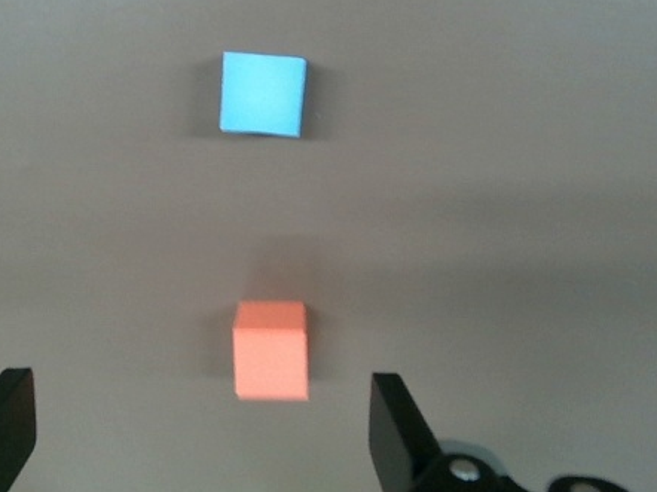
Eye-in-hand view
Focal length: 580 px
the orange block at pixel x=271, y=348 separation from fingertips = 33 cm
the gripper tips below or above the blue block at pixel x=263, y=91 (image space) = Below
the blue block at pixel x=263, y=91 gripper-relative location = Right: 3 cm; up: 9 cm; forward: 29 cm
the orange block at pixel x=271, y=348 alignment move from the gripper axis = Right: 3 cm; down: 12 cm
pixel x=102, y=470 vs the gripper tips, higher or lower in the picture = Lower
